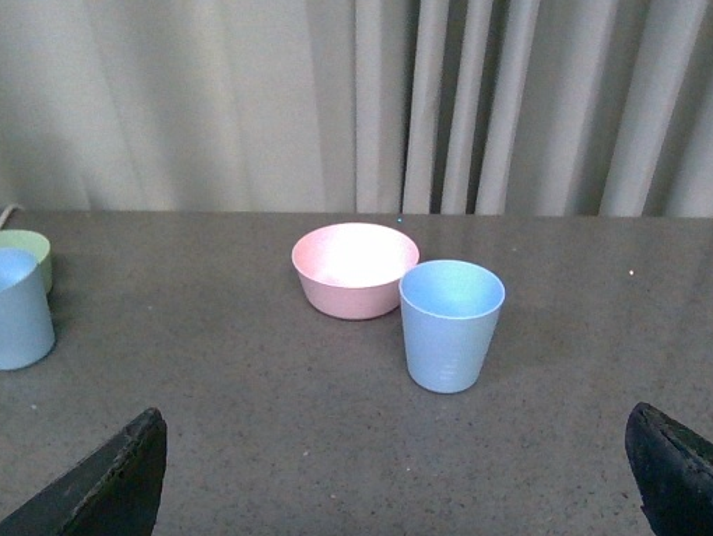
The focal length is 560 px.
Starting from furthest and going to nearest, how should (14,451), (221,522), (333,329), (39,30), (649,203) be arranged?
(649,203) > (39,30) > (333,329) > (14,451) > (221,522)

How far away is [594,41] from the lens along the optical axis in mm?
601

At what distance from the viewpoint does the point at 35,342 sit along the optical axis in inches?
18.31

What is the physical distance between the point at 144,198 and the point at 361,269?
33.2cm

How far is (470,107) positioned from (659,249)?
0.275 metres

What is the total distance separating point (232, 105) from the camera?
0.667m

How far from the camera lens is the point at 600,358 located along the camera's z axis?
475mm

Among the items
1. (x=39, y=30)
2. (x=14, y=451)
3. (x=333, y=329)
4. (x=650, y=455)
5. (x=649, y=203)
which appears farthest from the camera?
(x=649, y=203)

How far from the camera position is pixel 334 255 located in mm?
599

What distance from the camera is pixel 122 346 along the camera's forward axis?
491 mm

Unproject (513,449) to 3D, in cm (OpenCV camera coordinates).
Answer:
(11.1, 12.8, 38.6)

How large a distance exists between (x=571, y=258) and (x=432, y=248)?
15.5cm

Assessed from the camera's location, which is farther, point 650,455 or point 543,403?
point 543,403

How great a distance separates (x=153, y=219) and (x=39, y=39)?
23.7cm

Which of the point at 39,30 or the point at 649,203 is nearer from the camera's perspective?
the point at 39,30

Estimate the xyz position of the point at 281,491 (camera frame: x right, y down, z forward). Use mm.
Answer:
(-49, 146, 355)

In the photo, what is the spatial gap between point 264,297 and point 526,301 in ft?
0.855

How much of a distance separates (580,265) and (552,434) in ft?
0.891

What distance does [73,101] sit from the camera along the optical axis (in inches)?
26.63

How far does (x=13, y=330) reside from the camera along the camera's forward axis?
1.459 ft

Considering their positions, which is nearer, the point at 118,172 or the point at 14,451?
the point at 14,451

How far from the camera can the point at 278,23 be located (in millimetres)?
610

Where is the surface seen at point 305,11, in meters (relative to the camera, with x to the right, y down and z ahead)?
(-0.054, -0.271, 0.602)
